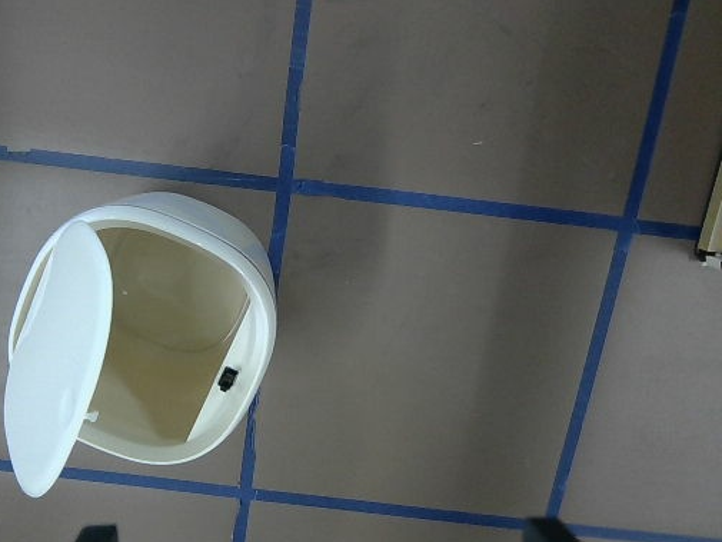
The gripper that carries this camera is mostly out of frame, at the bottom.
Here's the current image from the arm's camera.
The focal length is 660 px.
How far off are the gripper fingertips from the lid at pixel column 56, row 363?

16.9 cm

